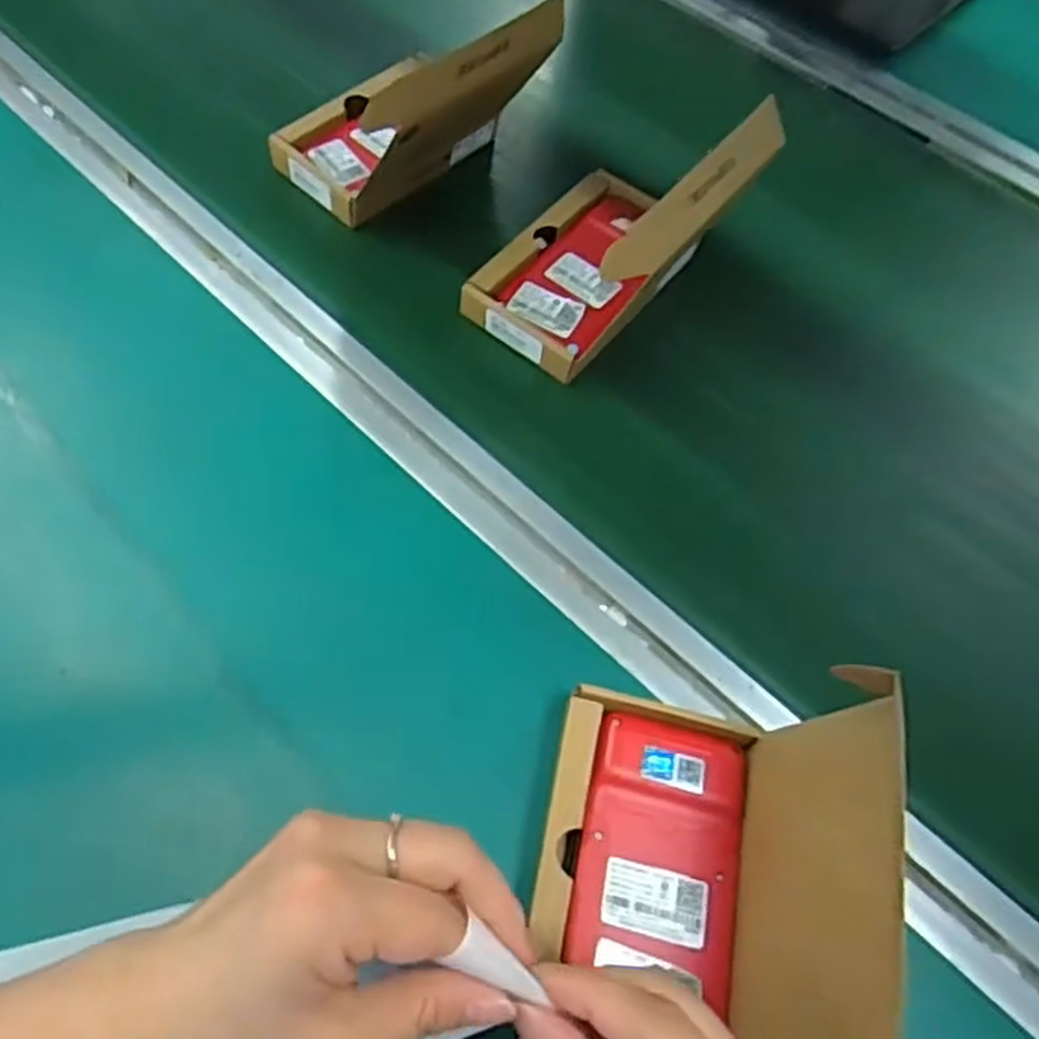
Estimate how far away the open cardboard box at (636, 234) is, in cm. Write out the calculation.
Endpoints: (772, 94), (515, 353)
Real size: about 19.8 cm
Size in pixels = sqrt((772 - 515)^2 + (353 - 94)^2) = 365 px
Focal length: about 850 px
Depth = focal length * real size / size in pixels = 850 * 19.8 / 365 = 46.1 cm
